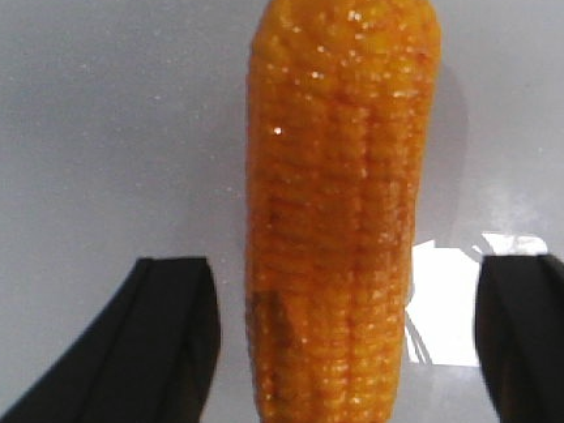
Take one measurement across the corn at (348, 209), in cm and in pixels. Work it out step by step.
Physical size ≈ 3.9 cm
Edges: (247, 196), (416, 218)
Size in the image = √((416 - 247)² + (218 - 196)²) = 170 px
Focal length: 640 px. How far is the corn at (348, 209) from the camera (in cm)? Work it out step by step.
Depth = focal length · physical size / size in the image = 640 · 3.9 / 170 = 14.7 cm
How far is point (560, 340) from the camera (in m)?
0.091
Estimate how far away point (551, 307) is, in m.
0.097
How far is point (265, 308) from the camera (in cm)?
14.8
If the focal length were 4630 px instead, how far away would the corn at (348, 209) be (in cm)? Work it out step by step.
Depth = focal length · physical size / size in the image = 4630 · 3.9 / 170 = 106.2 cm
